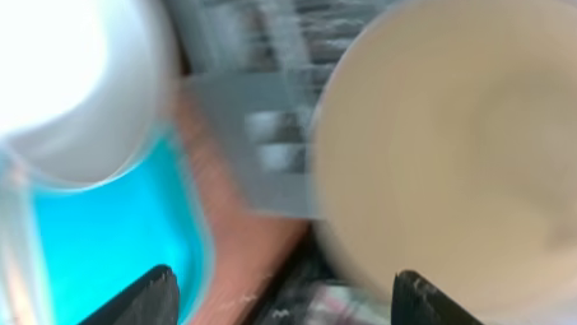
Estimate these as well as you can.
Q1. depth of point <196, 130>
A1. 33.8 centimeters, roughly.

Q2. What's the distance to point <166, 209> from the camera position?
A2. Approximately 31.5 centimeters.

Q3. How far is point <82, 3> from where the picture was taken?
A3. 22.5 centimeters or so.

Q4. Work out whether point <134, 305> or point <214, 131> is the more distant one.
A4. That's point <214, 131>.

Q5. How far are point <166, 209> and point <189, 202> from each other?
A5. 1.8 centimeters or so.

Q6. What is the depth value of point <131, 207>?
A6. I'd say 28.8 centimeters.

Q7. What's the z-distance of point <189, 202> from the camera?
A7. The depth is 31.8 centimeters.

